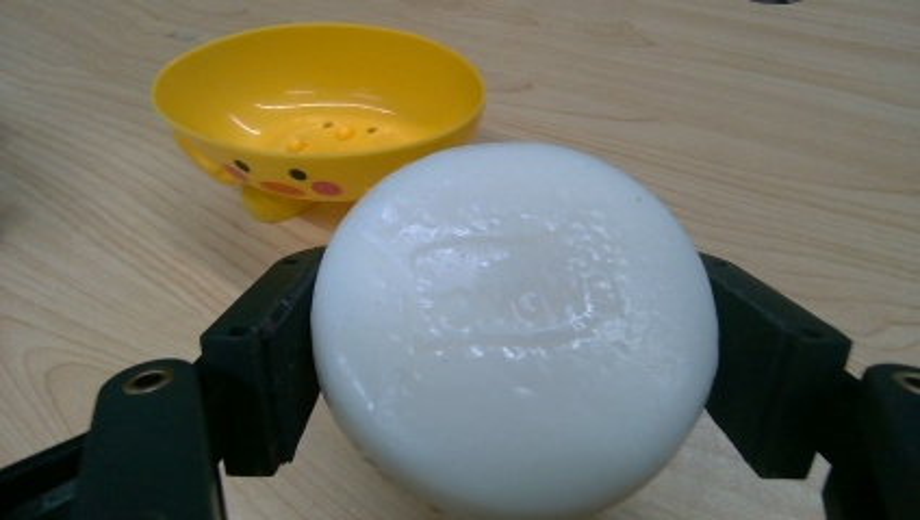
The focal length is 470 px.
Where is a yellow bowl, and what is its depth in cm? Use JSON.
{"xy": [304, 107], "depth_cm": 20.4}
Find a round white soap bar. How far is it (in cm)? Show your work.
Position in the image: (515, 328)
Edge pixels: (313, 330), (717, 330)
Apparent span = 717 - 313 = 404 px
True span: about 6.3 cm
Distance from the camera = focal length * true span / apparent span = 470 * 6.3 / 404 = 7.3 cm
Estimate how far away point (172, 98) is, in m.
0.178
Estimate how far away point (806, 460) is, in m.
0.070
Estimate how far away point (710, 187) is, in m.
0.199
